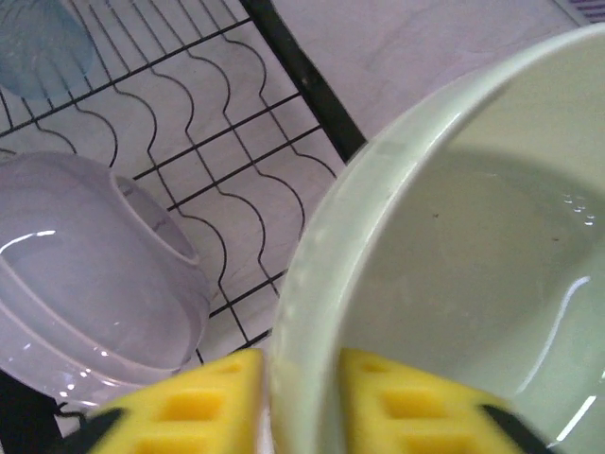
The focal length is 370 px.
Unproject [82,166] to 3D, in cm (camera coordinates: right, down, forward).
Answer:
(-11.2, -3.2, 19.2)

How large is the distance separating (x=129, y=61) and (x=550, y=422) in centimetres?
39.4

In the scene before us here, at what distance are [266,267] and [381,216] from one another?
245 mm

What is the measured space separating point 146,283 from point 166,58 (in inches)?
9.86

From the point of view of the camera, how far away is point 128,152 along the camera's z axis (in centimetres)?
31.7

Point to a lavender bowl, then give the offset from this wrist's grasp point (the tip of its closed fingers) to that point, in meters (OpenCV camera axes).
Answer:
(95, 284), offset (-0.085, -0.012, 0.060)

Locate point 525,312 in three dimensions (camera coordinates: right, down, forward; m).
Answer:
(0.094, 0.035, 0.152)

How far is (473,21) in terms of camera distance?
1.238 feet

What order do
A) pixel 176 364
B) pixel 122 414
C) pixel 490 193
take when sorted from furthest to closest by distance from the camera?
pixel 176 364, pixel 490 193, pixel 122 414

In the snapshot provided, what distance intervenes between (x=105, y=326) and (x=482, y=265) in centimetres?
15.3

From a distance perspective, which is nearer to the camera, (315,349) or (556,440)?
(315,349)

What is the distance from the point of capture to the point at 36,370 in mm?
144

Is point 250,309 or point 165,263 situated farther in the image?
point 250,309

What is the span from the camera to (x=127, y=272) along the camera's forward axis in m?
0.166

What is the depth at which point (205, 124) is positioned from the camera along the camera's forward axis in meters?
0.329

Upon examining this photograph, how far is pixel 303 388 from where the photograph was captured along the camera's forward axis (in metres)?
0.070

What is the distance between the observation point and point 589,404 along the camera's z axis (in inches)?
6.05

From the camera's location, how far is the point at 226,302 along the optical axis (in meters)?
0.298
